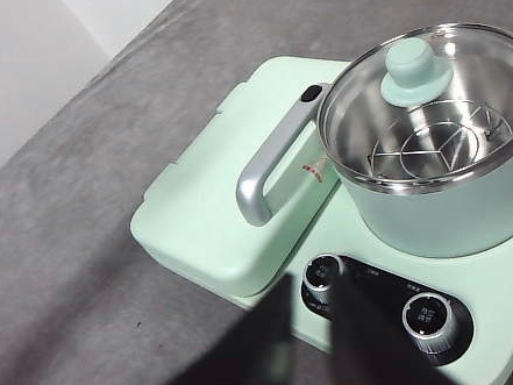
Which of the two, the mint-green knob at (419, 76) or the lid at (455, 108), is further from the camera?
the lid

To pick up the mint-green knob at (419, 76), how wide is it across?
4.2 cm

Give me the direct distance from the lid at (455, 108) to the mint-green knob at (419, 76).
8.8 cm

